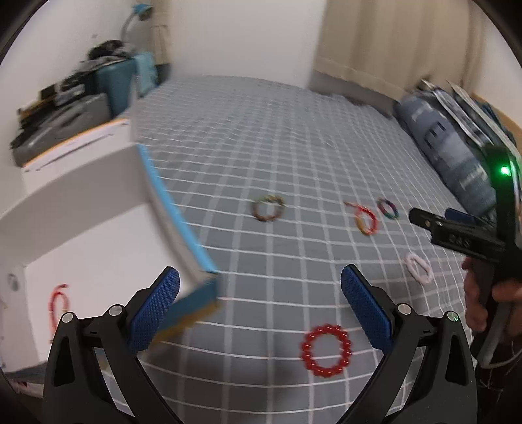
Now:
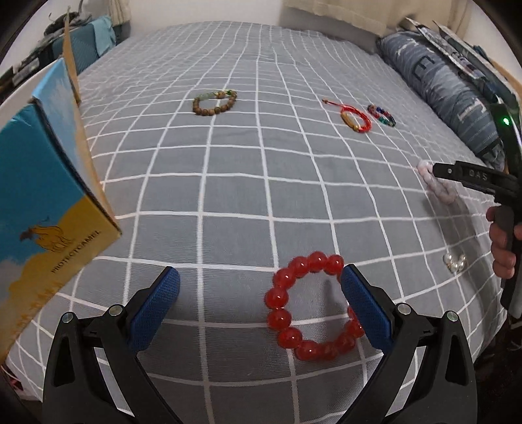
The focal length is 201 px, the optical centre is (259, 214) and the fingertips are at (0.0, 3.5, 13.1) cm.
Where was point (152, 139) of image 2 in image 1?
[228, 240]
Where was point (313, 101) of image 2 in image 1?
[336, 204]
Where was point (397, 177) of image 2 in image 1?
[386, 272]
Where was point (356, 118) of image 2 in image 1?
[366, 219]
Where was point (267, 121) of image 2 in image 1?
[304, 232]
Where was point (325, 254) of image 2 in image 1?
[333, 325]
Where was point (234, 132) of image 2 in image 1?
[283, 242]
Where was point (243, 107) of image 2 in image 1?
[288, 213]
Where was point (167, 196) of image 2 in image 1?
[248, 289]
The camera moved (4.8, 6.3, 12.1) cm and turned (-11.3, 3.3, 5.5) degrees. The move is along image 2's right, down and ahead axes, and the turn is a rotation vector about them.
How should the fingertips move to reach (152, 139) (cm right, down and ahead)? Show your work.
Same point in image 1: (228, 240)
Lens distortion: too large to triangulate
Depth by eye ≈ 17.6 cm
Right of the camera ≈ -11.1 cm
Down from the camera ≈ -7.8 cm
Offset = (right, down, depth) - fingertips = (-11.1, -7.8, 17.6) - (0.0, 3.5, 13.1) = (-11.1, -11.3, 4.5) cm
If I closed now, would that point be between the fingertips? no
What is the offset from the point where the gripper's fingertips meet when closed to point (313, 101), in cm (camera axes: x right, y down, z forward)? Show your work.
Same point in image 1: (336, 204)
Lens distortion: too large to triangulate
Depth by eye ≈ 27.0 cm
Right of the camera ≈ 8.3 cm
Down from the camera ≈ -17.5 cm
Offset = (right, down, depth) - fingertips = (8.3, -17.5, 27.0) - (0.0, 3.5, 13.1) = (8.3, -21.0, 13.9) cm
If I closed now, would that point be between the fingertips? no
